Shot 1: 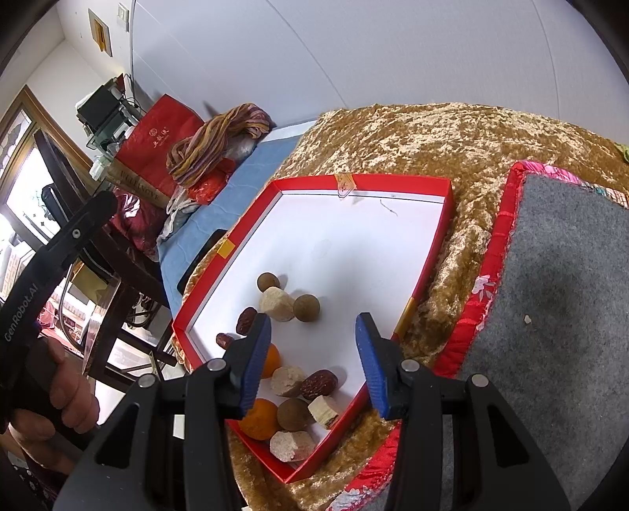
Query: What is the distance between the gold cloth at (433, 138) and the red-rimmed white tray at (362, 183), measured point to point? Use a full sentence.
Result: A straight line from the gold cloth at (433, 138) to the red-rimmed white tray at (362, 183) would be 11.2 cm long.
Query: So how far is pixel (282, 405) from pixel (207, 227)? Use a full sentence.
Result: Pixel (207, 227) lies at a distance from pixel (282, 405) of about 43.7 cm.
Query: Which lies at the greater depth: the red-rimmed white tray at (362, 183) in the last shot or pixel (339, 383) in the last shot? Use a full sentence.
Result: Of the red-rimmed white tray at (362, 183) in the last shot and pixel (339, 383) in the last shot, the more distant from the viewpoint is the red-rimmed white tray at (362, 183) in the last shot.
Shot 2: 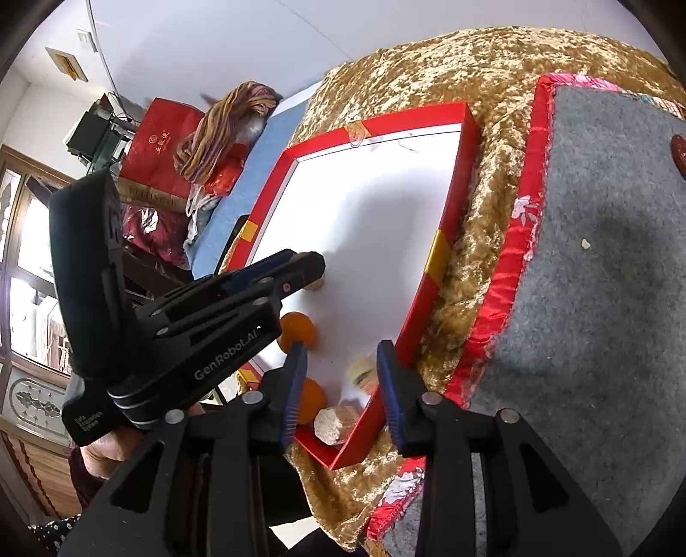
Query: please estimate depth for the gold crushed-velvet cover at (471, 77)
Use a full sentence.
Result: Looking through the camera, the gold crushed-velvet cover at (471, 77) is about 16.5 cm away.
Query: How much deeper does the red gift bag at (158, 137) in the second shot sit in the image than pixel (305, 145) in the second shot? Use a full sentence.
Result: The red gift bag at (158, 137) in the second shot is farther from the camera than pixel (305, 145) in the second shot by 26.2 cm.
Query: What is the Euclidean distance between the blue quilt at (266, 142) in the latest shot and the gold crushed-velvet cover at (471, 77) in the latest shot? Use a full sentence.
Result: The actual distance between the blue quilt at (266, 142) in the latest shot and the gold crushed-velvet cover at (471, 77) in the latest shot is close to 46.5 cm.
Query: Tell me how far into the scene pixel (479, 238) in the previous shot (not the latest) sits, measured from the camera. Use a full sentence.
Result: From where the picture was taken, pixel (479, 238) in the previous shot (not the latest) is about 15.2 cm away.
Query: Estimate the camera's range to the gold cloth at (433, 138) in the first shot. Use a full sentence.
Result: From the lens, the gold cloth at (433, 138) in the first shot is about 23.8 cm away.
